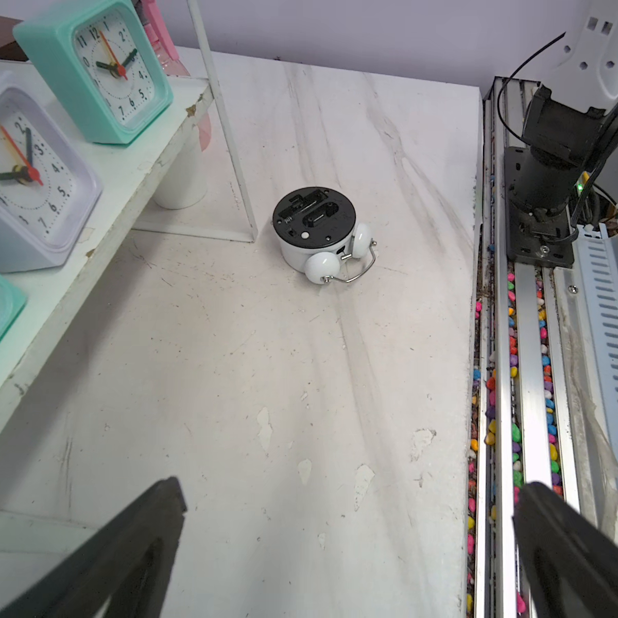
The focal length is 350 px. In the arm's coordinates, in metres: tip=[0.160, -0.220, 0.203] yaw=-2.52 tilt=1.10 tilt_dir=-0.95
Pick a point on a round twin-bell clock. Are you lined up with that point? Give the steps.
Round twin-bell clock: at (322, 229)
Where the gripper would land if it went straight down: (358, 548)
Error right in the picture ~ -0.034 m
Error up in the picture ~ 0.252 m
Picture right, in the arm's axes = (cos(yaw), sin(yaw)) = (cos(-2.52), sin(-2.52)) = (-0.813, -0.582)
Picture up, in the arm's axes = (-sin(yaw), cos(yaw)) = (0.582, -0.813)
Move = error right * picture right + error up * picture up = -0.034 * (-0.813, -0.582) + 0.252 * (0.582, -0.813) = (0.174, -0.185) m
Target = tip + move = (0.160, -0.220) + (0.174, -0.185) = (0.334, -0.405) m
Distance to move = sqrt(0.174**2 + (-0.185)**2) = 0.254 m
Lined up (within 0.02 m)? 0.254 >= 0.02, so no
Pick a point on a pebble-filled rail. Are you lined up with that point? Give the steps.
Pebble-filled rail: at (515, 400)
Where the gripper would land if it went straight down: (358, 548)
Error right in the picture ~ 0.145 m
Error up in the picture ~ 0.105 m
Picture right, in the arm's axes = (cos(yaw), sin(yaw)) = (cos(-2.52), sin(-2.52)) = (-0.813, -0.582)
Picture up, in the arm's axes = (-sin(yaw), cos(yaw)) = (0.582, -0.813)
Move = error right * picture right + error up * picture up = 0.145 * (-0.813, -0.582) + 0.105 * (0.582, -0.813) = (-0.057, -0.170) m
Target = tip + move = (0.160, -0.220) + (-0.057, -0.170) = (0.103, -0.390) m
Distance to move = sqrt((-0.057)**2 + (-0.170)**2) = 0.179 m
Lined up (within 0.02 m)? 0.179 >= 0.02, so no
